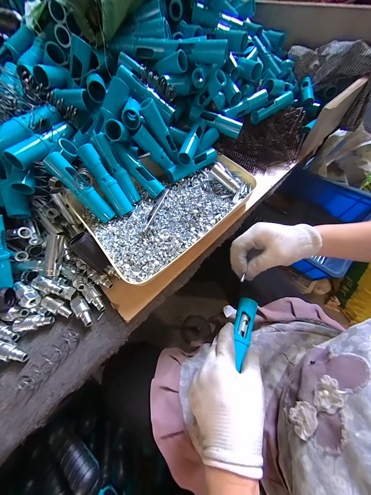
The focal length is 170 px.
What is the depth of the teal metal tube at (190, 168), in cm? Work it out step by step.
Edge pixels: (167, 177), (216, 153)
True span ~ 11.9 cm
Span in the image = sqrt((216 - 167)**2 + (177 - 153)**2) = 55 px
Distance = focal length * true span / span in the image = 170 * 11.9 / 55 = 36.8 cm
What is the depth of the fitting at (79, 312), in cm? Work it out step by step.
Edge pixels: (73, 298), (91, 325)
True span ~ 5.2 cm
Span in the image = sqrt((91 - 73)**2 + (325 - 298)**2) = 32 px
Distance = focal length * true span / span in the image = 170 * 5.2 / 32 = 27.6 cm
